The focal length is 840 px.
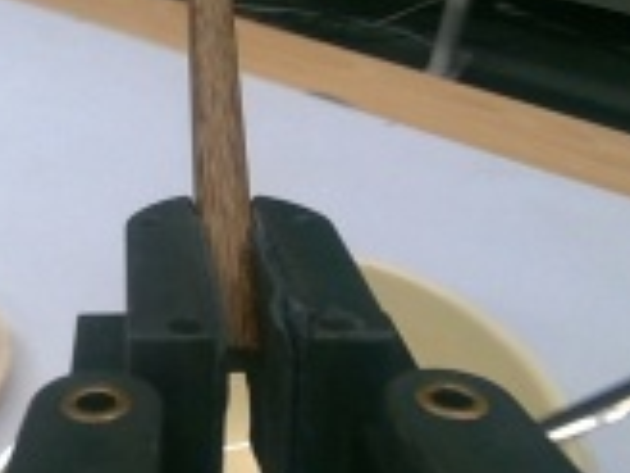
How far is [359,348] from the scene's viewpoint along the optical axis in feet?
0.256

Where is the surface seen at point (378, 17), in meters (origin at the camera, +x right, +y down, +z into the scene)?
(0.139, -0.514, 2.009)

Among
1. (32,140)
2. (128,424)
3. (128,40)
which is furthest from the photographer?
(128,40)

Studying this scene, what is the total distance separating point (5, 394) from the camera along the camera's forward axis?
0.276m

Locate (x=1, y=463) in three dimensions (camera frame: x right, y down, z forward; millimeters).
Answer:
(-98, 72, 250)

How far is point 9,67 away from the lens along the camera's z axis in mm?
438

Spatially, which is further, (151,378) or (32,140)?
(32,140)

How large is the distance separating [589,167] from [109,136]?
25.8cm

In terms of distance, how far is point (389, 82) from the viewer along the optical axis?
0.526m

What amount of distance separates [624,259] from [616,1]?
145.6 centimetres

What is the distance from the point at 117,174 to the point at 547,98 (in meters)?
1.585

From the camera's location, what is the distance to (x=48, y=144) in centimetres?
39.1

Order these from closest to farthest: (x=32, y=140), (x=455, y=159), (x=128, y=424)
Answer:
(x=128, y=424)
(x=32, y=140)
(x=455, y=159)

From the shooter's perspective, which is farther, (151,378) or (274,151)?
(274,151)

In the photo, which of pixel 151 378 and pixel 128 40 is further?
pixel 128 40

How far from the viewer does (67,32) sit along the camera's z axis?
0.476 meters

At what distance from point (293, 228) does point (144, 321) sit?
2.7cm

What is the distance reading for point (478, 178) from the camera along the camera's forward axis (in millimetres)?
424

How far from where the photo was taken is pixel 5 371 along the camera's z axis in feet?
0.891

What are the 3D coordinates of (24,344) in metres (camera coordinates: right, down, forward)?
(-0.106, 0.040, 0.294)

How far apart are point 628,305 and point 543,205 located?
0.066m

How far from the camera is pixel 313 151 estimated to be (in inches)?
16.53

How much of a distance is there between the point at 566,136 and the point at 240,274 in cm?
44.1
